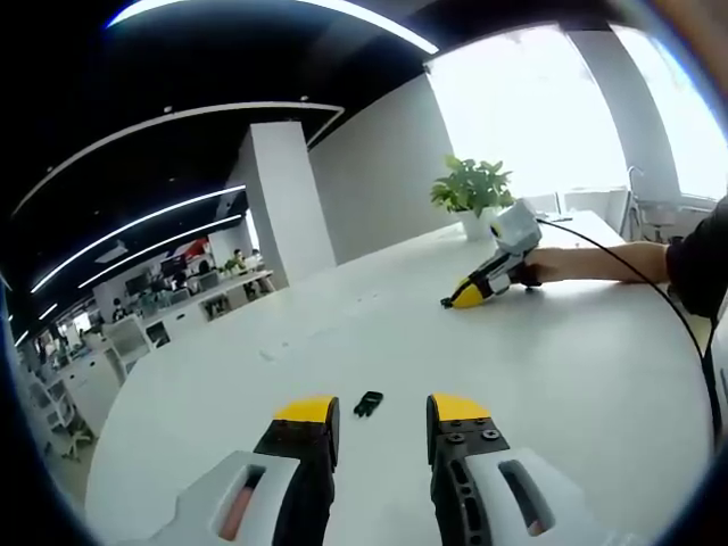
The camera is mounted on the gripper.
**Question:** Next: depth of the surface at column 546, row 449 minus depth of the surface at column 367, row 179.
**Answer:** -3.407m.

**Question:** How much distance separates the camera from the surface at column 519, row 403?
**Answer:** 0.160m.

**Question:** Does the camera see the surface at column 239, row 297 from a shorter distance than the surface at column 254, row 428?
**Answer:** No.

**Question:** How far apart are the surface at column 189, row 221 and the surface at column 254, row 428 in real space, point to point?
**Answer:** 5.734m.

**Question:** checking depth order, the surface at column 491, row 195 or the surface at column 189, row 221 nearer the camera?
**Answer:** The surface at column 491, row 195.

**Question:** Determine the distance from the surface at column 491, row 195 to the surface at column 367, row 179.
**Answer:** 3.014m.

